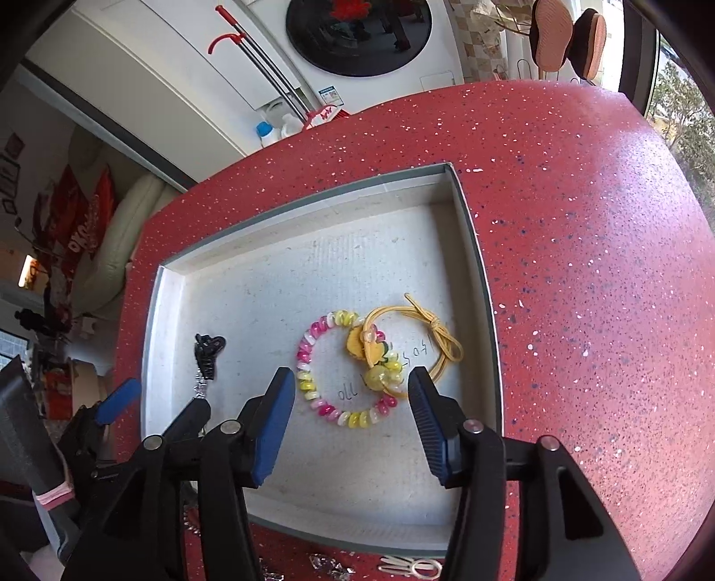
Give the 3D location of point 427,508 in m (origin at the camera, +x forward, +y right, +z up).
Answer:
(0.119, 0.043, -0.113)

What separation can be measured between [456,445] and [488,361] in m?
0.064

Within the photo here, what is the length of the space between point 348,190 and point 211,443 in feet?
0.507

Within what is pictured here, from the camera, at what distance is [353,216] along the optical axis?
18.7cm

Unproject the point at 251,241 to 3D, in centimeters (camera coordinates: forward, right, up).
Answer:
(21.3, -8.1, 5.3)

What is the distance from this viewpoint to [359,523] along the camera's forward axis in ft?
0.411

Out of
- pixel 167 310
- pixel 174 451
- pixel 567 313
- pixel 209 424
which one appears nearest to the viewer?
pixel 174 451

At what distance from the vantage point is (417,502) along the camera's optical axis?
4.80 inches

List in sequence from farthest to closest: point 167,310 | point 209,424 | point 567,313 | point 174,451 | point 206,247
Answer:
point 167,310
point 206,247
point 209,424
point 567,313
point 174,451

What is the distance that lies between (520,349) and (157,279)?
317 millimetres

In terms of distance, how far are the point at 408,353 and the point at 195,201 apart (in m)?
0.346

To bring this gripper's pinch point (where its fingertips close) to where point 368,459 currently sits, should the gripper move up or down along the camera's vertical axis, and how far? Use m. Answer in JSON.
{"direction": "down", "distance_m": 0.052}

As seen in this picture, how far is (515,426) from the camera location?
0.385 feet

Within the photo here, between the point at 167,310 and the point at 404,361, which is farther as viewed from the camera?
the point at 167,310

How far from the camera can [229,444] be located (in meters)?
0.066

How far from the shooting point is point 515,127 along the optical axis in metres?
0.160

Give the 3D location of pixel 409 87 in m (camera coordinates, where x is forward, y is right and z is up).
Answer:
(0.812, 0.232, 0.852)

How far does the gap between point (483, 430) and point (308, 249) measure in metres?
0.169

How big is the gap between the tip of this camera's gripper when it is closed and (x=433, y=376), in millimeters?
44

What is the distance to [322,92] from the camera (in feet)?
2.755

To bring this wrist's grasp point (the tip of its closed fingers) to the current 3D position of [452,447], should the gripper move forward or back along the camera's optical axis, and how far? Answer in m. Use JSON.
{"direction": "back", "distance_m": 0.066}

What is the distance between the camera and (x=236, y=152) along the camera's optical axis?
81.1 centimetres

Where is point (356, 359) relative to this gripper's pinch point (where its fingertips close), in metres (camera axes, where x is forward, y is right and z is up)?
(0.030, 0.003, 0.005)

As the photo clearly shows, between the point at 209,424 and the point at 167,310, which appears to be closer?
the point at 209,424

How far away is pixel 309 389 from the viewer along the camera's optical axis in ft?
0.532

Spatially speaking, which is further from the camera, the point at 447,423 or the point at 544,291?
the point at 544,291

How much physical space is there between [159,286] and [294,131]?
88.7 cm
